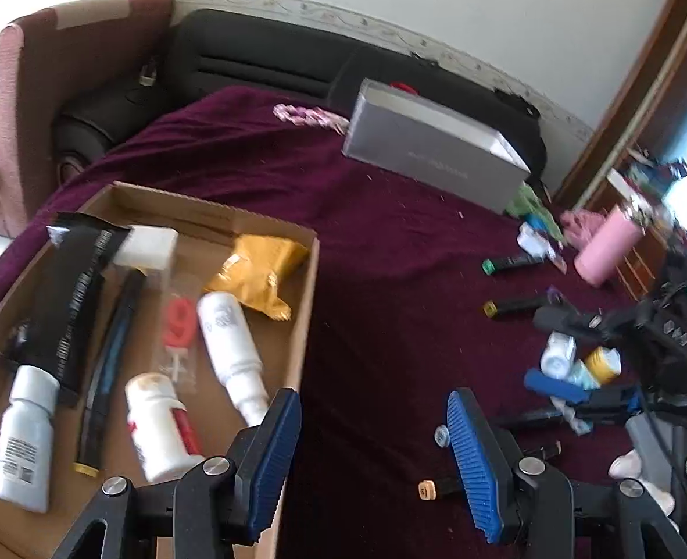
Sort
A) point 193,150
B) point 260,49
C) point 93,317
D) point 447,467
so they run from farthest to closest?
1. point 260,49
2. point 193,150
3. point 447,467
4. point 93,317

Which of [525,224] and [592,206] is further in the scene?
[592,206]

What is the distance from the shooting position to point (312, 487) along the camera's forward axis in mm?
185

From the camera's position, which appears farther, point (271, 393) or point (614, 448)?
point (614, 448)

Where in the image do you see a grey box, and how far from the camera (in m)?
[426,146], 0.498 m

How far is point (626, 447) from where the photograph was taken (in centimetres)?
27.1

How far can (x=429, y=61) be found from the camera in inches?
54.75

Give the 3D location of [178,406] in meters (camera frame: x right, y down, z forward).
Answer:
(-0.088, 0.064, 0.164)

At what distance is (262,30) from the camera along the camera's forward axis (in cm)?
123.9

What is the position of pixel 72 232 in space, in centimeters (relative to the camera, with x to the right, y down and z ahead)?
(-18.3, -3.5, 18.8)

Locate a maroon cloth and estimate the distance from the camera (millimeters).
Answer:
[381, 285], 338 millimeters

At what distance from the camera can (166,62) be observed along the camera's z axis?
120.8 cm

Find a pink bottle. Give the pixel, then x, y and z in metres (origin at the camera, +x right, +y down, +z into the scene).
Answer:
(601, 251), at (0.434, -0.057, 0.489)

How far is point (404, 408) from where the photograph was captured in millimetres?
247

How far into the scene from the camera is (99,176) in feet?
1.026

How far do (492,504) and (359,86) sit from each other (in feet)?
4.923

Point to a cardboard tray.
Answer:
(300,331)

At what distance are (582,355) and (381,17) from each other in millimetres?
1636

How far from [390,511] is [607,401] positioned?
0.189 meters

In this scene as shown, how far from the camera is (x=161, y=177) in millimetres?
351

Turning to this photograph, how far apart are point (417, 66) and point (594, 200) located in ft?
3.255
